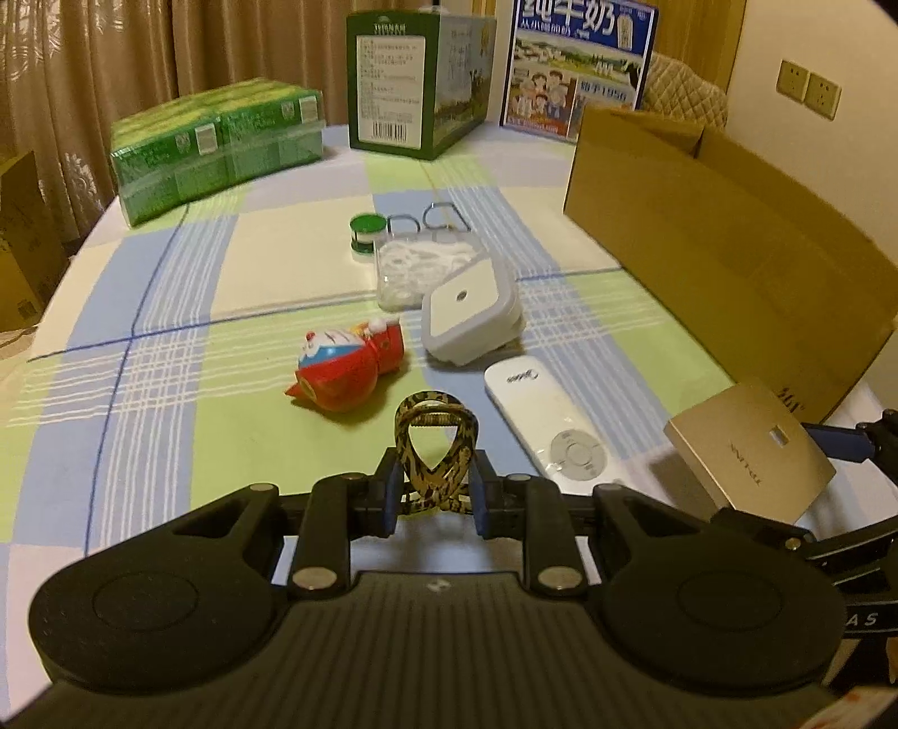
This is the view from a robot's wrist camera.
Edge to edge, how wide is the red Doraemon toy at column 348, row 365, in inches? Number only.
1.7
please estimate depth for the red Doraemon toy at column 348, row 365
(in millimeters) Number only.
208
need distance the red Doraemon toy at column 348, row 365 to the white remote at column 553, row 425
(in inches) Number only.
4.4
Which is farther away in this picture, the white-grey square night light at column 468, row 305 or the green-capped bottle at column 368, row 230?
green-capped bottle
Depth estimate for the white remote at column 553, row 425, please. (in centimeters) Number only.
21.8
